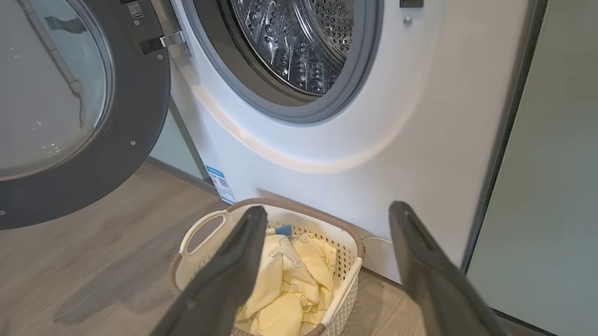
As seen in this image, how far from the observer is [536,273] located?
0.322 m

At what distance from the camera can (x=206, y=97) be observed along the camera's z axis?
0.572 meters

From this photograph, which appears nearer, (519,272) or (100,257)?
(519,272)

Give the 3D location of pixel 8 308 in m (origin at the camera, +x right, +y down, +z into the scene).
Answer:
(-0.664, 0.323, 0.707)

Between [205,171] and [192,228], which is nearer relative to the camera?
[192,228]

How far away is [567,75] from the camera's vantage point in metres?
0.206

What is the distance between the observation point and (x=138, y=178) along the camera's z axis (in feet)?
3.522

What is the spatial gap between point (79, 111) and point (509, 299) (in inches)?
26.44

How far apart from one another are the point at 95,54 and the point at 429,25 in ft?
1.481

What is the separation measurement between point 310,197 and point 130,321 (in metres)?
0.439

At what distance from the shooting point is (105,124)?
487 millimetres

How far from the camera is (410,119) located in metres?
0.313

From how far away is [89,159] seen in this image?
0.493 meters

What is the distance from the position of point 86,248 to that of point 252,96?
0.670 m

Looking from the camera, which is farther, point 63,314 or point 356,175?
point 63,314

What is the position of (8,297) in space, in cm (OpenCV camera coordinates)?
(-69.0, 30.8, 73.7)

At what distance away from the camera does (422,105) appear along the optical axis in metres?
0.296
